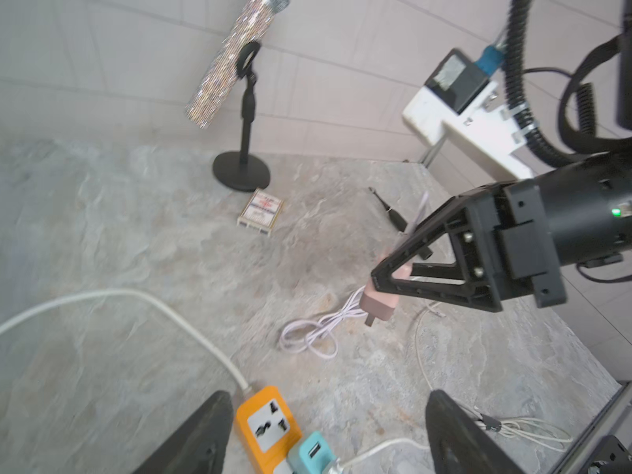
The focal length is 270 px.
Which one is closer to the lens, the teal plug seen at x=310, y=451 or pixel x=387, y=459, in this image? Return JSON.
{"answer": "teal plug seen at x=310, y=451"}

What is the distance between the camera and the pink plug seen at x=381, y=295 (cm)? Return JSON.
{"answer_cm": 19.7}

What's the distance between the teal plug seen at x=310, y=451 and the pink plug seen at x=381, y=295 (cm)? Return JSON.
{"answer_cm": 15.4}

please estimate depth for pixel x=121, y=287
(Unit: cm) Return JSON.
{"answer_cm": 33.7}

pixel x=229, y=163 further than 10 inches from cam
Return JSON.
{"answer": true}

